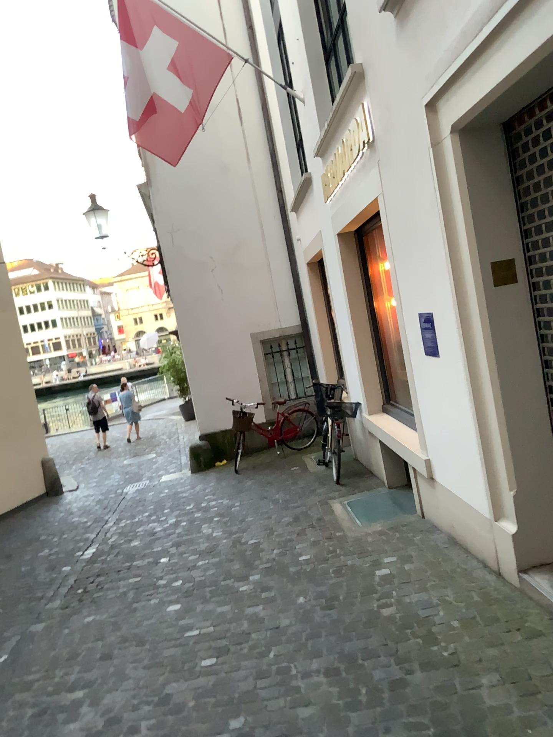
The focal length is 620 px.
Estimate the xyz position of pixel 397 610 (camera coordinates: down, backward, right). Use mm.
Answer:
(1331, -3279, 651)

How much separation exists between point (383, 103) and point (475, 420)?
6.77ft

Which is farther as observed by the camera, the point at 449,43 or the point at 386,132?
the point at 386,132

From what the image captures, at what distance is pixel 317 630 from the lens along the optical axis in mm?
3260

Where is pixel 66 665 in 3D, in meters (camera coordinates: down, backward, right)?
(1.78, -3.60, -1.22)

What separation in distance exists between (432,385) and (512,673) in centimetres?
192

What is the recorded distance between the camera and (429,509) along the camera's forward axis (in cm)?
462

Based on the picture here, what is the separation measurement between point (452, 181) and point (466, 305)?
636mm

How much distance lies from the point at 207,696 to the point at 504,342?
2.23 m

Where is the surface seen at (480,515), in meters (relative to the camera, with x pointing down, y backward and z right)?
(0.89, -3.54, 1.18)

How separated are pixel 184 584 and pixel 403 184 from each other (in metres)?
3.19

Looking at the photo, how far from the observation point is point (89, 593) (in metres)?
4.83

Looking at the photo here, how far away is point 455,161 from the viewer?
3.07 metres

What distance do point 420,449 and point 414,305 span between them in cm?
114

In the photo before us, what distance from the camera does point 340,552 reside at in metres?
4.46

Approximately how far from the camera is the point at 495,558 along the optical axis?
3.37 meters

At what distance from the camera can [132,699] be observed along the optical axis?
119 inches

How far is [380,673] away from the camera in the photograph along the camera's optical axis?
269 centimetres

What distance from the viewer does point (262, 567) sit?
4.55 meters
